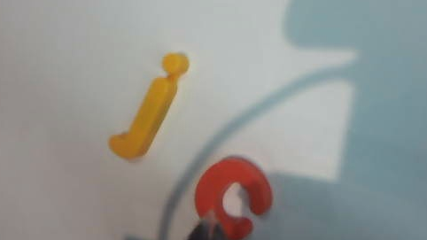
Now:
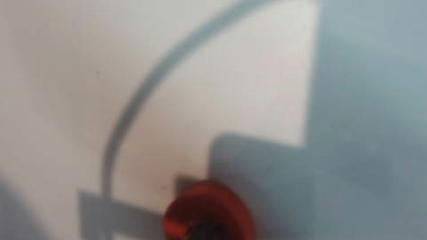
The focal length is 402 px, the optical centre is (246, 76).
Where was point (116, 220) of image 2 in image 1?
out of view
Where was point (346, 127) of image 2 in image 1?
out of view
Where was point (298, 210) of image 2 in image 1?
out of view
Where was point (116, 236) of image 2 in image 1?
out of view
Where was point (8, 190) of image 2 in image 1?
out of view
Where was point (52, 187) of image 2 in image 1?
out of view
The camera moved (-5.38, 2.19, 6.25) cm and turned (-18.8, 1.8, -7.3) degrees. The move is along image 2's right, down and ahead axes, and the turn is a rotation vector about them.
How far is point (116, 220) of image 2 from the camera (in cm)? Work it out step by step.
Same point in image 1: out of view, so can't triangulate
Depth by eye ≈ 11.7 cm
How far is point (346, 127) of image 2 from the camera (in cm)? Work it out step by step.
Same point in image 1: out of view, so can't triangulate
Depth by eye ≈ 8.5 cm
